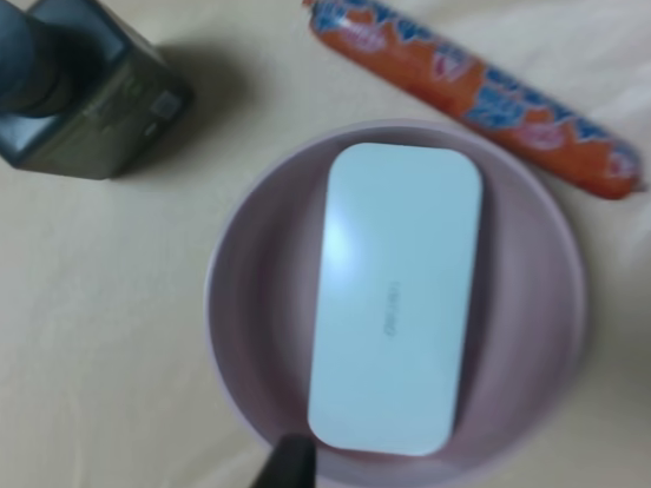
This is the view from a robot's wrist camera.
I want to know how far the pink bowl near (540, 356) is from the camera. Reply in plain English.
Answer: Roughly 28.4 centimetres.
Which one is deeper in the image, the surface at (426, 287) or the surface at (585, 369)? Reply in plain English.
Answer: The surface at (585, 369), I'd say.
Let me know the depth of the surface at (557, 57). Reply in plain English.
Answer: It's roughly 32.6 centimetres from the lens.
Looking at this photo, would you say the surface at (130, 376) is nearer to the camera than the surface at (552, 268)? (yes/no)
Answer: no
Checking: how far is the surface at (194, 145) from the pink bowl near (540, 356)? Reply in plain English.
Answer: It's about 18.2 centimetres.
